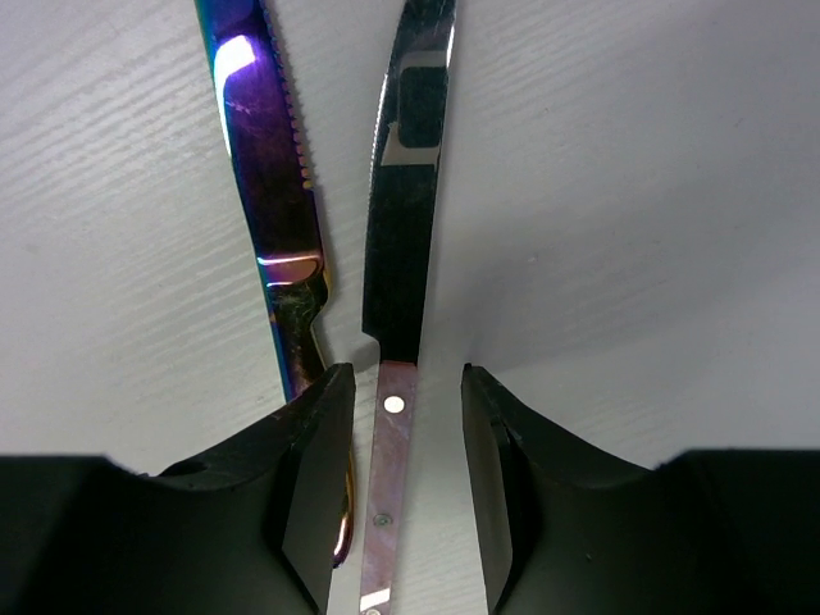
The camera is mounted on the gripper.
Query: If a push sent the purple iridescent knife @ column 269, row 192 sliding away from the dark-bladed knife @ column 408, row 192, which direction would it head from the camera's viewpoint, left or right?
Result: Left
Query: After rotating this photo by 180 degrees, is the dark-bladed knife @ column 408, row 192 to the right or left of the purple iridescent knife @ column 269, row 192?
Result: Left
